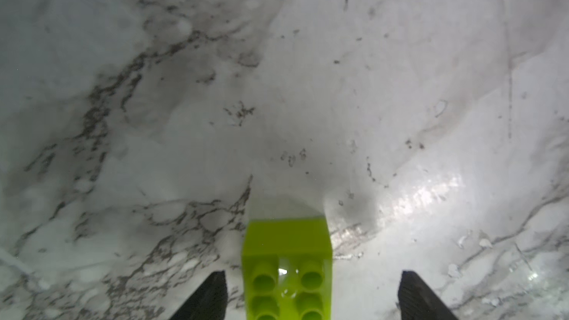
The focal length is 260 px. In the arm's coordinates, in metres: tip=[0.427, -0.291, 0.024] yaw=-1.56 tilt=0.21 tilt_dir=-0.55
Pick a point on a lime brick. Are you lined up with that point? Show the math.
Lime brick: at (287, 286)
Going straight down, the gripper lands at: (309, 283)
Error right in the image ≈ -0.009 m
Error up in the image ≈ 0.008 m
Image right, in the arm's axes = (cos(yaw), sin(yaw)) = (cos(-1.56), sin(-1.56)) = (0.011, -1.000)
Image up, in the arm's axes = (-sin(yaw), cos(yaw)) = (1.000, 0.011)
Move = error right × image right + error up × image up = -0.009 × (0.011, -1.000) + 0.008 × (1.000, 0.011) = (0.008, 0.009) m
Goal = tip + move = (0.427, -0.291) + (0.008, 0.009) = (0.435, -0.282) m
Length of the move = √(0.008² + 0.009²) = 0.012 m
Lined up (within 0.02 m)? 0.012 < 0.02, so yes
